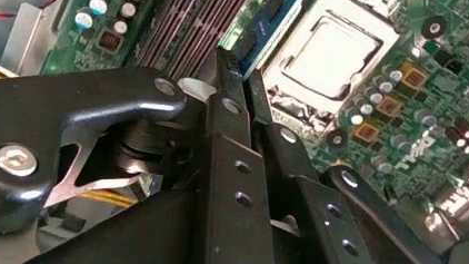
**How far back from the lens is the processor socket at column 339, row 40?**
~20.6 centimeters.

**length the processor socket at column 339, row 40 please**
~6.5 centimeters.

